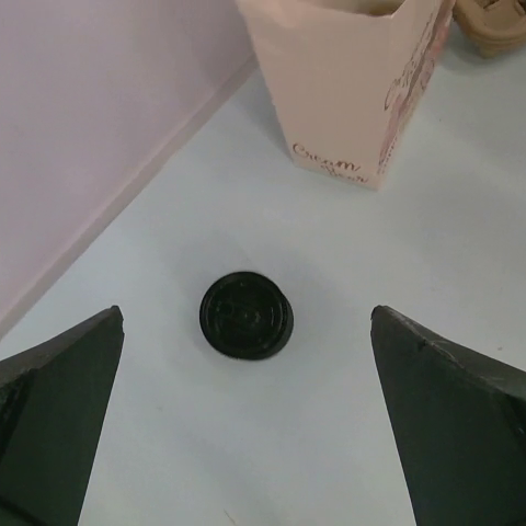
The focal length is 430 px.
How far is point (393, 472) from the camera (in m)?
0.429
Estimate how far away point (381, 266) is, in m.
0.479
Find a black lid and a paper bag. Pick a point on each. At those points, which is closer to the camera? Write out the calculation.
Black lid: pixel (244, 311), depth ≈ 43.8 cm
Paper bag: pixel (347, 66), depth ≈ 30.7 cm
Comparison: 30.7 < 43.8
Closer: paper bag
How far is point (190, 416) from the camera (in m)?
0.500
